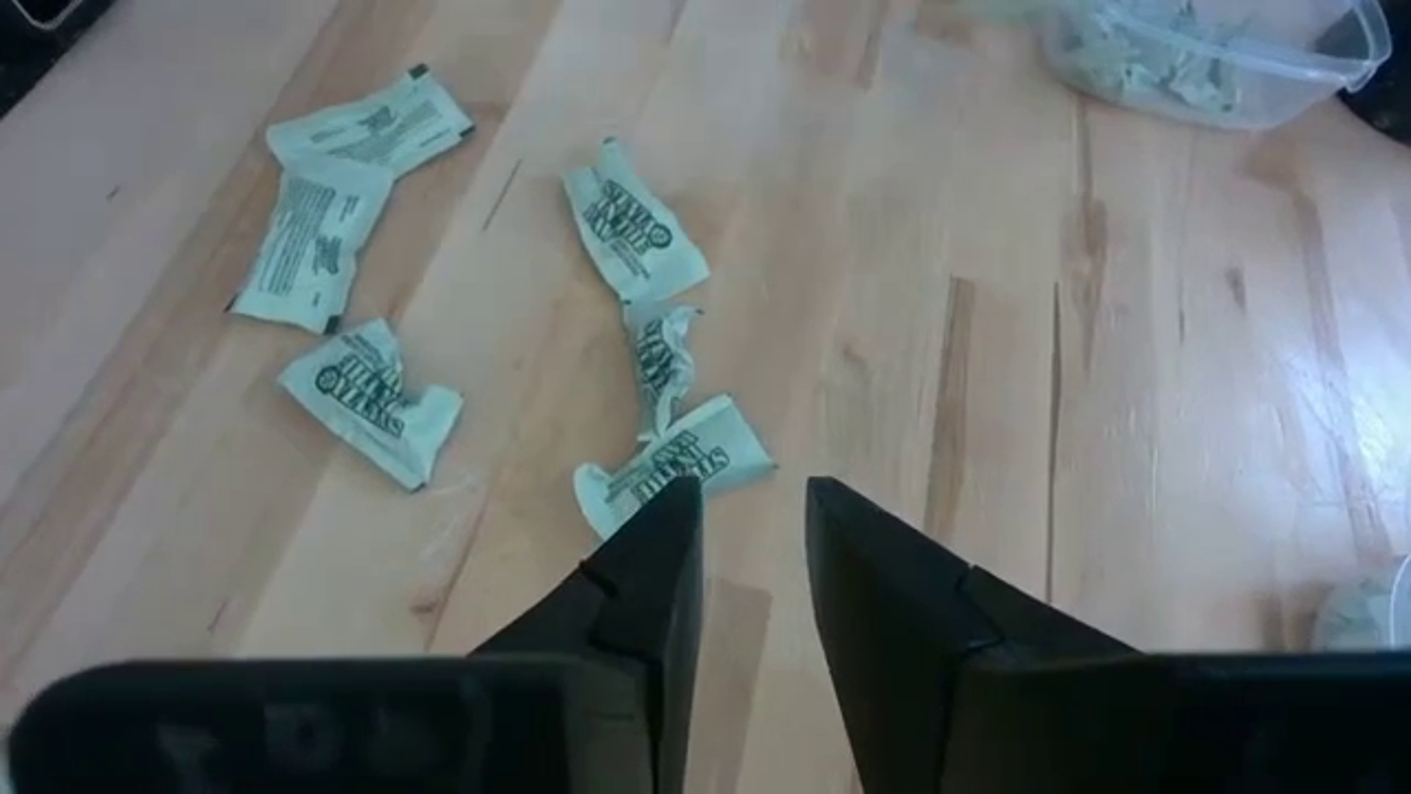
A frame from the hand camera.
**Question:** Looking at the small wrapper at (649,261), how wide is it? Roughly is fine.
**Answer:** 31 mm, roughly.

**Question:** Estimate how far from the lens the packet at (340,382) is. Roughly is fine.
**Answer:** Around 202 mm.

